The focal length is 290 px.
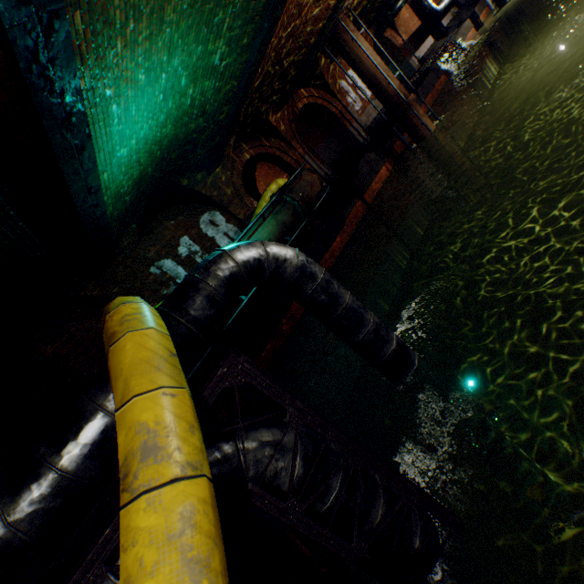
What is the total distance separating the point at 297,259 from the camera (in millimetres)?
3791

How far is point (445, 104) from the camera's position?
17.5 m

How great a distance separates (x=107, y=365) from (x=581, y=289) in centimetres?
1019

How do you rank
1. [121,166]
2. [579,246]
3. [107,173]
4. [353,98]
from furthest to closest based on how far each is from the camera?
[353,98] > [579,246] > [121,166] > [107,173]

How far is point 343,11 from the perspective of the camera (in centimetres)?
1118

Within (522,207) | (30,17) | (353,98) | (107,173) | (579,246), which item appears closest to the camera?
(30,17)

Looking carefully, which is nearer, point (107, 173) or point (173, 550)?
point (173, 550)

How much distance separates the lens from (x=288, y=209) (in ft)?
27.0

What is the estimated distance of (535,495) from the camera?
2.40 m

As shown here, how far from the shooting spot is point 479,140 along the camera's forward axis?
1723 centimetres

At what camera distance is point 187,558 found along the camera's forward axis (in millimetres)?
1164

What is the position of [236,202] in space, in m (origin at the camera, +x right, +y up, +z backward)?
(-2.26, 3.67, -11.94)

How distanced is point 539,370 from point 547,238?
16.3 ft

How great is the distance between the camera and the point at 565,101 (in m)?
14.1

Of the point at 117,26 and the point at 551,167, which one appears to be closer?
the point at 117,26

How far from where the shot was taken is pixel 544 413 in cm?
639

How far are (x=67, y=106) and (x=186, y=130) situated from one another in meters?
4.64

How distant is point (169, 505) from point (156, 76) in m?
6.20

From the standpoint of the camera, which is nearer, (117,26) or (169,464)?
(169,464)

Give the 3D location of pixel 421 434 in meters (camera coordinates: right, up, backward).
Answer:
(3.59, -3.97, -8.12)

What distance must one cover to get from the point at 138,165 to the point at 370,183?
31.3 ft

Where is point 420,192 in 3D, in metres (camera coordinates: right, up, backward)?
(6.53, 5.09, -14.87)

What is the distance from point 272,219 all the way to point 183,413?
691 cm
